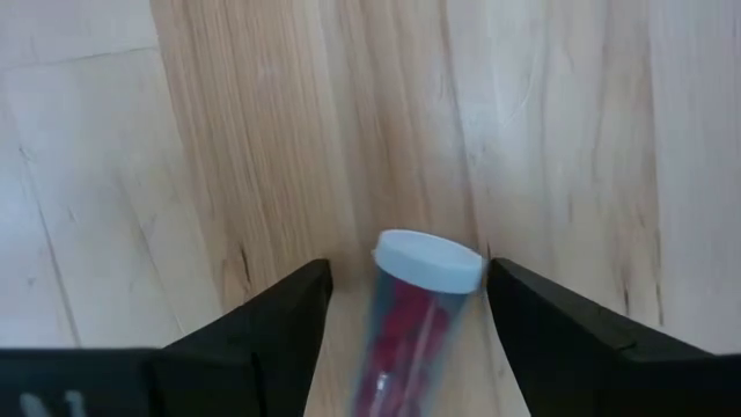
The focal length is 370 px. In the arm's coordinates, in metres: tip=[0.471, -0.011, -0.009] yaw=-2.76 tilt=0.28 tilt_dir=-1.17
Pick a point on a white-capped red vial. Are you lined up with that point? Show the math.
White-capped red vial: pixel (416, 313)
Where the gripper would land: (411, 273)
Offset right in the image ~ 0.001 m
Offset up in the image ~ -0.008 m
Image right, in the arm's axes = (cos(yaw), sin(yaw)) = (cos(-2.76), sin(-2.76)) = (-0.928, -0.372)
Image up, in the arm's axes = (-sin(yaw), cos(yaw)) = (0.372, -0.928)
Move = offset right * image right + offset up * image up = 0.001 * (-0.928, -0.372) + (-0.008) * (0.372, -0.928) = (-0.004, 0.007) m
Target = tip + move = (0.471, -0.011) + (-0.004, 0.007) = (0.467, -0.004) m
Length of the move = sqrt((-0.004)**2 + 0.007**2) = 0.008 m
Lined up (within 0.02 m)? 0.008 < 0.02, so yes
